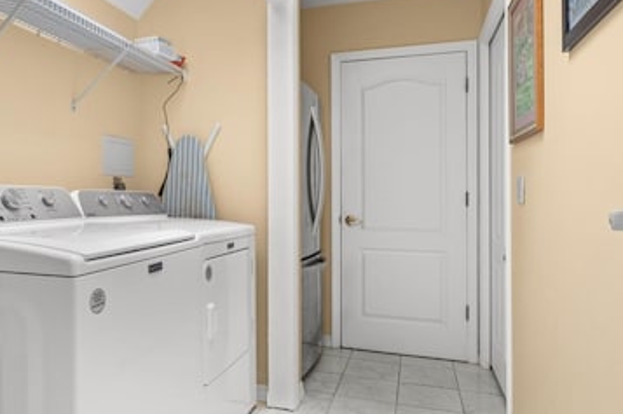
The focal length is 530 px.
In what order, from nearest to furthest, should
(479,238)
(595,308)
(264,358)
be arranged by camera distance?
(595,308), (264,358), (479,238)

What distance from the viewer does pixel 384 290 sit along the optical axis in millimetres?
3811

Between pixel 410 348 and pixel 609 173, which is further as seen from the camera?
pixel 410 348

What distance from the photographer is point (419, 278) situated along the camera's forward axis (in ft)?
12.4

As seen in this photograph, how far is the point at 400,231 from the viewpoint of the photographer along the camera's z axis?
3.79m

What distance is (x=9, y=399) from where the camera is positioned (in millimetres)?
1147

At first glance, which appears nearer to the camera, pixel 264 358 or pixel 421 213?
pixel 264 358

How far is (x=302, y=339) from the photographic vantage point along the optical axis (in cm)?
300

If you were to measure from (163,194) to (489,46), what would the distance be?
221 cm

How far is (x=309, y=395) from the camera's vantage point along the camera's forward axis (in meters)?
2.89

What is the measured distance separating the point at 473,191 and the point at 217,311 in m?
2.18

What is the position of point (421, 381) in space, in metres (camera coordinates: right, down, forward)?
(0.64, 1.06, 3.22)

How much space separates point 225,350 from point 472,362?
206 centimetres

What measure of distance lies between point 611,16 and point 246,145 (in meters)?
1.79

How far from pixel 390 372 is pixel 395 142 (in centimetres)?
156

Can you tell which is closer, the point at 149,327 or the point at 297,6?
the point at 149,327

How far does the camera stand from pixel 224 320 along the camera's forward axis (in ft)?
7.24

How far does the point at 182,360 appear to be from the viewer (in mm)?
1646

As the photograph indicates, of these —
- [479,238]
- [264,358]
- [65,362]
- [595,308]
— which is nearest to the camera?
[65,362]

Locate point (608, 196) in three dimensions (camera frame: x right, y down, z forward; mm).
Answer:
(666, -18, 1320)

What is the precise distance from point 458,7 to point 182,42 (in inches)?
75.4

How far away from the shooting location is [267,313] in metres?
2.74

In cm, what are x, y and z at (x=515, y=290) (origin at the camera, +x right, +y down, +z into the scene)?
(88, 38, 244)
